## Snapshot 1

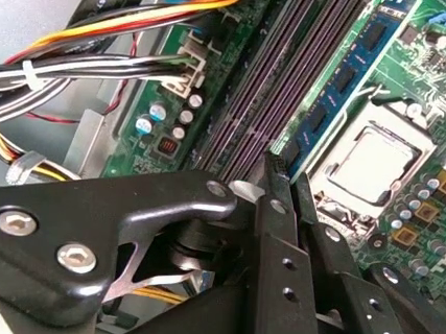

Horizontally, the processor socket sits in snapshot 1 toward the right.
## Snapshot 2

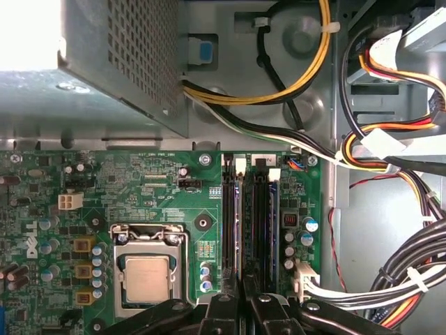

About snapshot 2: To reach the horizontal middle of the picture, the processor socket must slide right.
